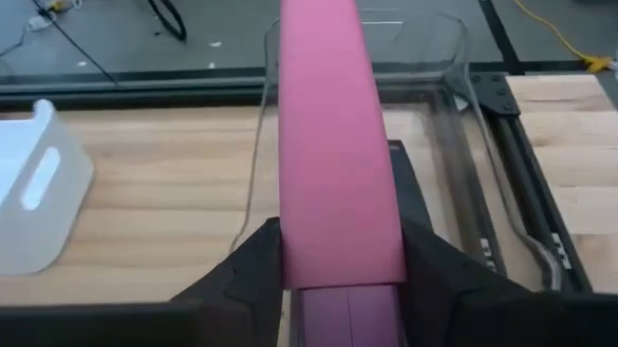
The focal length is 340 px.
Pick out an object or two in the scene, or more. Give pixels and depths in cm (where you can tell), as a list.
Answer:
- pink stapler [335,140]: 10.0 cm
- clear bin [431,68]

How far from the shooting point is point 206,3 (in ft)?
6.770

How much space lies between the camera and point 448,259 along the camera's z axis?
75 mm

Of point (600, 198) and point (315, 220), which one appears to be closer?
point (315, 220)

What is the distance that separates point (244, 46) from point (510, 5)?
153.3 cm

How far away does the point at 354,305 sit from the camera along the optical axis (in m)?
0.083

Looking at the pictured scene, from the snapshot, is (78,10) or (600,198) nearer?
(600,198)

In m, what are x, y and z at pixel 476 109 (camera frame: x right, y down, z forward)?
(0.175, -0.067, 0.360)

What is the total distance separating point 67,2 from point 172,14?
35.43 inches

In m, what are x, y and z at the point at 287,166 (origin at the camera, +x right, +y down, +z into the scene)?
(-0.006, -0.002, 0.099)

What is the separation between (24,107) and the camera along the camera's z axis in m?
0.399

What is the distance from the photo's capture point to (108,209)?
0.330 m

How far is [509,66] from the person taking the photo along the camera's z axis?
1696 mm

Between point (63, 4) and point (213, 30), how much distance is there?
40.78 inches

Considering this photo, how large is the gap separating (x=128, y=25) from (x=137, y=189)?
2.055 meters

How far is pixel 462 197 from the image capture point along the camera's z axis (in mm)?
312

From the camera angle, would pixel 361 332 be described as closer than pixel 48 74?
Yes

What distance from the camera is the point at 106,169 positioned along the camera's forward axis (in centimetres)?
35.7
